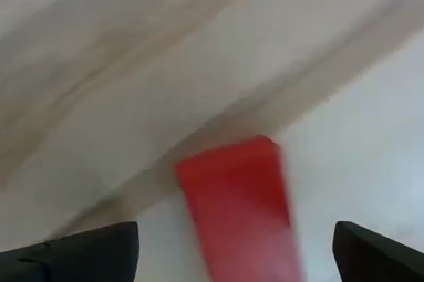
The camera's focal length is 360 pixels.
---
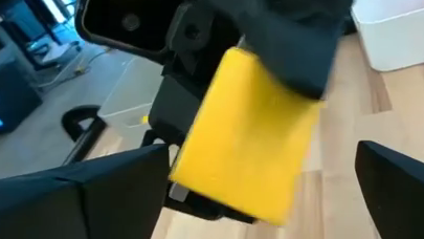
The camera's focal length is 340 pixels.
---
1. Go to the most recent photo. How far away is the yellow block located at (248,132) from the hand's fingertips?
11 mm
